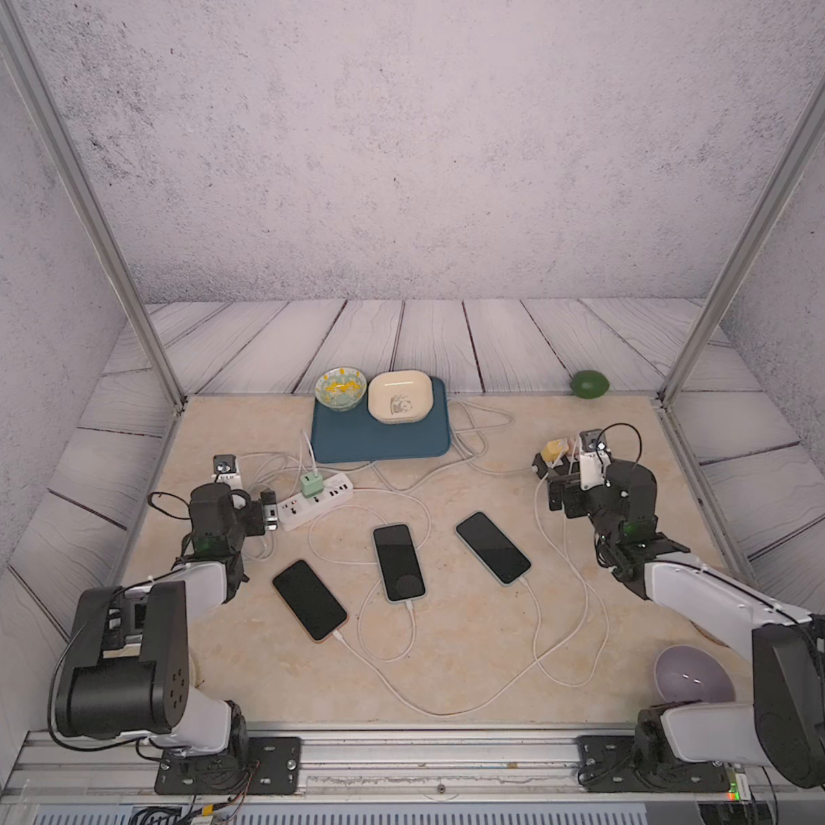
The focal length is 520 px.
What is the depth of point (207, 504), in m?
0.72
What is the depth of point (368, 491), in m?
1.06
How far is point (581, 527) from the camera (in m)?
1.02
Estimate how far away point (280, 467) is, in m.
1.09
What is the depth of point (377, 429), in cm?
114.5
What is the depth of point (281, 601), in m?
0.90
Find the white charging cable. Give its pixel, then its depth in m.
(535, 639), 0.860 m
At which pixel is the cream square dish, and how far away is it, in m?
(401, 396), 1.194 m
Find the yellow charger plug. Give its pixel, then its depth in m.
(553, 450), 1.047 m
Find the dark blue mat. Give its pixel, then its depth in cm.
(352, 434), 114.3 cm
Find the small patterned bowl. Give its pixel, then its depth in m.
(339, 388), 1.210 m
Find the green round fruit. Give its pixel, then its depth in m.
(587, 383), 1.203 m
